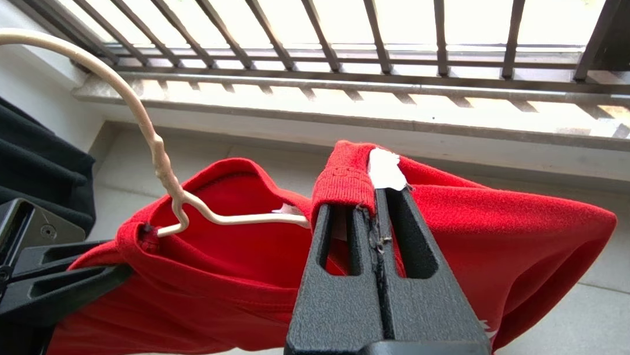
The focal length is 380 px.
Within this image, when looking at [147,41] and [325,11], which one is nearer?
[325,11]

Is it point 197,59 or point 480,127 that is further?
point 197,59

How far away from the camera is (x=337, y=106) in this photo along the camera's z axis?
949mm

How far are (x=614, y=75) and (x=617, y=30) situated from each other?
12.2 centimetres

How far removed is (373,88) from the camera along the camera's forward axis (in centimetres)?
92.6

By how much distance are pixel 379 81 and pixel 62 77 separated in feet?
3.633

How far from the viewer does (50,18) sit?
117.2 centimetres

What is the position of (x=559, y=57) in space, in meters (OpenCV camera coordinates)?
(0.496, -0.242, 0.730)

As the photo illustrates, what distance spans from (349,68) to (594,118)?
545 millimetres

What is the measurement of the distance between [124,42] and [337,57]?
73.2 centimetres

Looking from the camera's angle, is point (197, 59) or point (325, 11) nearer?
point (325, 11)

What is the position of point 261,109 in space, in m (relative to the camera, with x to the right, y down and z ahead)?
(-0.146, -0.188, 1.047)

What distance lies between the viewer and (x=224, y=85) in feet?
3.688

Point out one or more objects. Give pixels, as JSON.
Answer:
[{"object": "white neck label", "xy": [386, 169]}, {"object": "pale wire hanger", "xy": [149, 134]}]

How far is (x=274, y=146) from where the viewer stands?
52.50 inches

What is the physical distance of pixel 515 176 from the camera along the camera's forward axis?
98.6cm

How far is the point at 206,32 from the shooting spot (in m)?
1.058

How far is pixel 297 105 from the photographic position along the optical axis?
0.998 m
